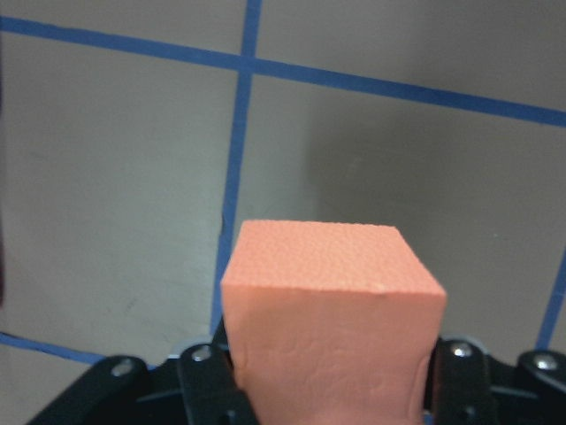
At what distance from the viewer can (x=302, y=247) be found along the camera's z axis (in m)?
0.125

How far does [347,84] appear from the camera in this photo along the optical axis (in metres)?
0.278

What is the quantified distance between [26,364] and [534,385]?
0.385 meters

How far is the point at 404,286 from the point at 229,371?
4.8cm

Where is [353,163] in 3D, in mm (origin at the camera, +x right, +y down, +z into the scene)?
(44, -33, 289)

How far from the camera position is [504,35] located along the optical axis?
26.4 cm

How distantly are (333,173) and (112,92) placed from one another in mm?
166

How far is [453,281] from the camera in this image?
30.2 centimetres

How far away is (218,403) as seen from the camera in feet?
0.263

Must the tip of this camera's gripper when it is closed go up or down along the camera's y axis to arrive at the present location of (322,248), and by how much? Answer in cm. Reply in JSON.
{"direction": "up", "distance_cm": 2.7}

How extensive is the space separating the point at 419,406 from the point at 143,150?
267 mm

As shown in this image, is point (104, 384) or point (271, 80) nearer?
point (104, 384)

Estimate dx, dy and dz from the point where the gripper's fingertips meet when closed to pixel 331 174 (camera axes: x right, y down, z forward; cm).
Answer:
(1.7, -6.4, 13.3)

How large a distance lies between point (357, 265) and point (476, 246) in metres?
0.213

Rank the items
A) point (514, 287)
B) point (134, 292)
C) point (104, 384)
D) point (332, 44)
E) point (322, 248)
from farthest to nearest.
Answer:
point (134, 292) → point (514, 287) → point (332, 44) → point (322, 248) → point (104, 384)

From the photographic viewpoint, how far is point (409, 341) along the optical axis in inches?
4.29

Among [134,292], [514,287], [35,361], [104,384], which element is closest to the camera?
[104,384]

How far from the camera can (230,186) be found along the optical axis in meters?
0.299

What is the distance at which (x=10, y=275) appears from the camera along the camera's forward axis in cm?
32.8

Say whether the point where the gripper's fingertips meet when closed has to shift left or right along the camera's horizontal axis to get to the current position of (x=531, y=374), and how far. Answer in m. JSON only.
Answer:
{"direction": "right", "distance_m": 0.045}

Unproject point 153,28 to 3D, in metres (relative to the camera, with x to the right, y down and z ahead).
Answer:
(-0.092, -0.123, 0.279)

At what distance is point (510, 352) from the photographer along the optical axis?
0.310m

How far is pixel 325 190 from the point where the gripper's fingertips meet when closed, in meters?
0.146

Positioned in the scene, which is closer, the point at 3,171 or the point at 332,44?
the point at 332,44

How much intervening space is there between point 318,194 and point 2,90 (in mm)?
239

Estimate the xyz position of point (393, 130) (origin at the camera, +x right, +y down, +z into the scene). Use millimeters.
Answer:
(70, -55, 282)
